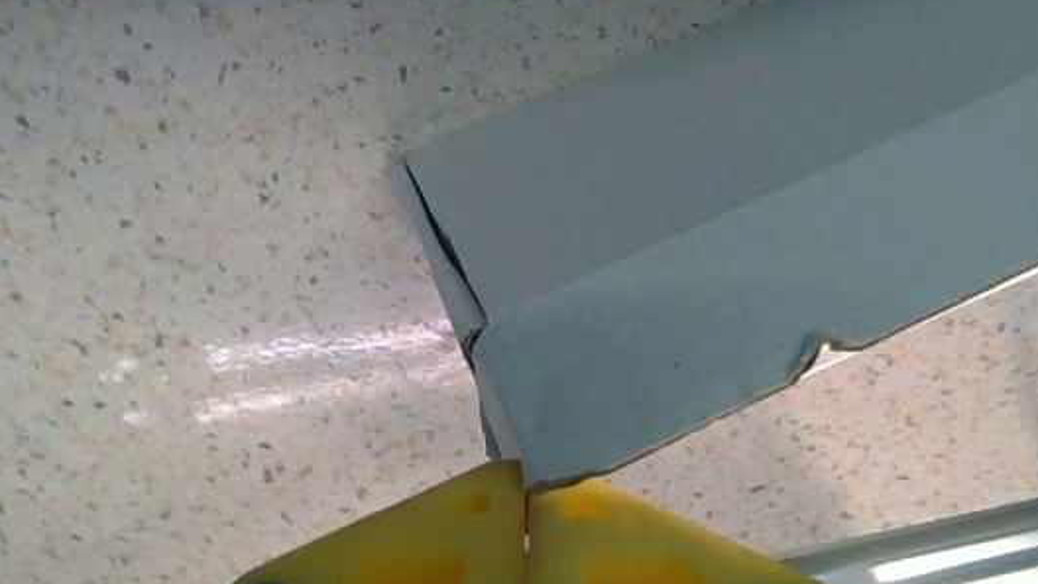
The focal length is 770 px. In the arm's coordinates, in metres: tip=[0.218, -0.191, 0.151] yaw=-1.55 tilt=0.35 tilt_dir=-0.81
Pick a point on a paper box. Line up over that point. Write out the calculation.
Paper box: pixel (803, 177)
Going straight down, the gripper lands at: (405, 235)
Error right in the picture ≈ 0.041 m
Error up in the picture ≈ 0.037 m
Picture right, in the arm's axes = (cos(yaw), sin(yaw)) = (cos(-1.55), sin(-1.55)) = (0.021, -1.000)
Picture up, in the arm's axes = (-sin(yaw), cos(yaw)) = (1.000, 0.021)
Move = error right × picture right + error up × picture up = 0.041 × (0.021, -1.000) + 0.037 × (1.000, 0.021) = (0.038, -0.040) m
Target = tip + move = (0.218, -0.191) + (0.038, -0.040) = (0.256, -0.231) m
Length of the move = √(0.038² + (-0.040)²) = 0.055 m
Already lined up (within 0.02 m)? 0.055 ≥ 0.02, so no
